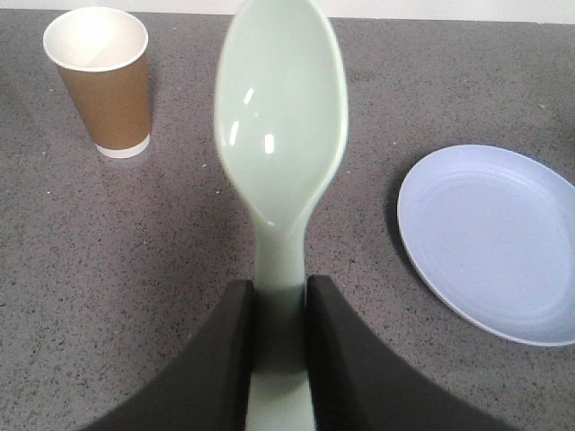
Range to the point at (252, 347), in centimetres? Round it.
8 cm.

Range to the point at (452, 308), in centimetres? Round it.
39 cm.

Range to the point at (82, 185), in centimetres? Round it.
46 cm.

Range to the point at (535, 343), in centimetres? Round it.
38 cm.

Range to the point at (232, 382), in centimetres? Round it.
7 cm.

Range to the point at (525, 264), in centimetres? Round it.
45 cm.

